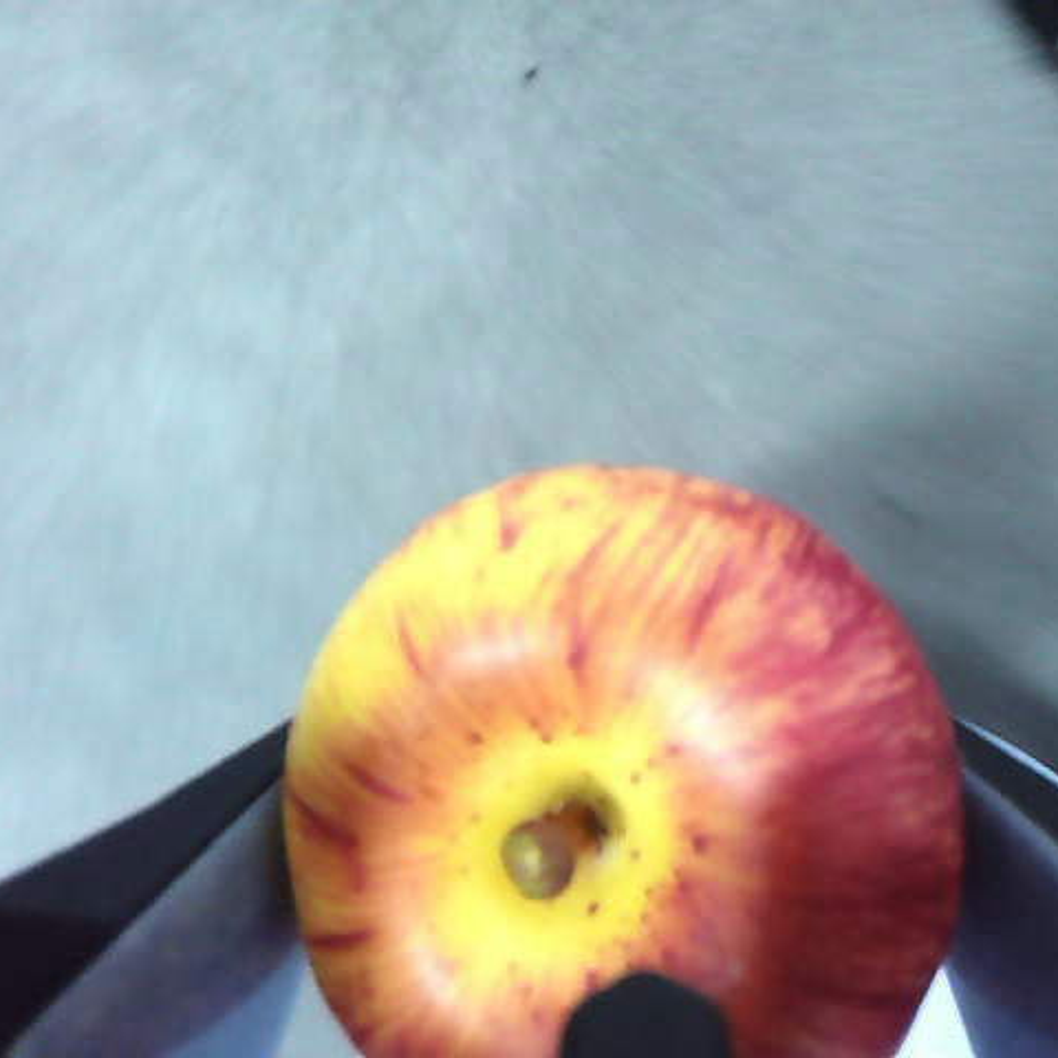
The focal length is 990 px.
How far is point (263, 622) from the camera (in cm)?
24.4
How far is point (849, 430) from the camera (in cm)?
24.0
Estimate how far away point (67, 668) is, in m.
0.245
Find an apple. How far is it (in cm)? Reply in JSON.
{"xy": [624, 772], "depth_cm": 8.4}
